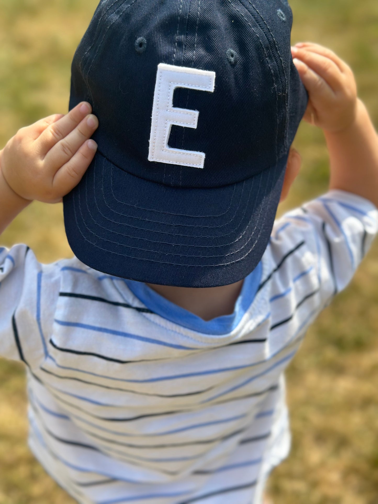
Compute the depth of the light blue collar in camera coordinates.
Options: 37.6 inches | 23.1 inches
23.1 inches

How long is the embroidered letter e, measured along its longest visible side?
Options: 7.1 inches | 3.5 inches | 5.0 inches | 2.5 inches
2.5 inches

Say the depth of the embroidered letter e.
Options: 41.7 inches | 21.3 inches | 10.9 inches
21.3 inches

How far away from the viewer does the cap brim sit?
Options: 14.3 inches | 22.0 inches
22.0 inches

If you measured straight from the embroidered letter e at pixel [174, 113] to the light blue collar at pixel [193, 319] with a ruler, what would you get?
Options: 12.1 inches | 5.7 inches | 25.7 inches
5.7 inches

